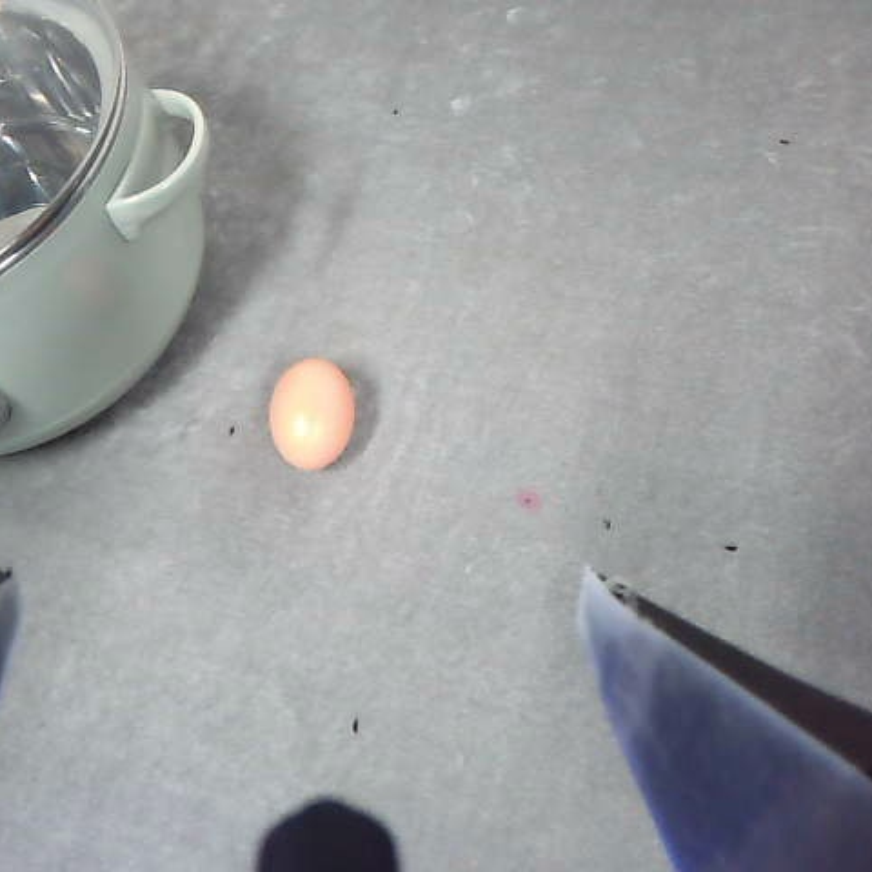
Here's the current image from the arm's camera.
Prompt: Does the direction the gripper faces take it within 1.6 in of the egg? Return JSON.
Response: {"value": false}

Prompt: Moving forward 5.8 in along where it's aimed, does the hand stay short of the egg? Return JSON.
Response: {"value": true}

